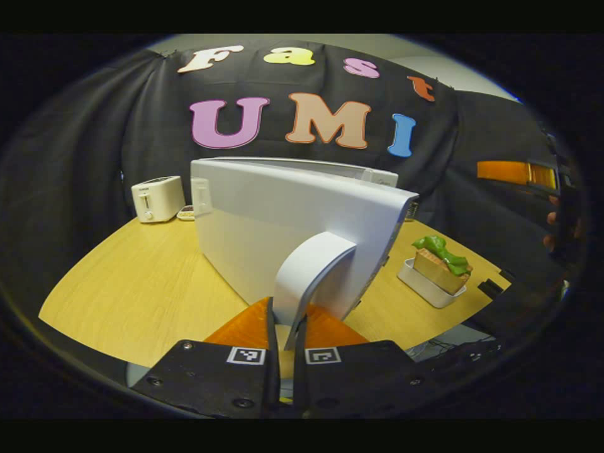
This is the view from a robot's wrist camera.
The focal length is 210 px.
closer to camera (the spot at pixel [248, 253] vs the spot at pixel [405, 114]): the spot at pixel [248, 253]
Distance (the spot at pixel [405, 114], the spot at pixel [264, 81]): 24.0 inches
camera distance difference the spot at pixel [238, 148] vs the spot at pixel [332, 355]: 23.4 inches
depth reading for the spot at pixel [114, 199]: 20.9 inches
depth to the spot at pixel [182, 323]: 7.9 inches
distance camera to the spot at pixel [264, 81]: 21.7 inches
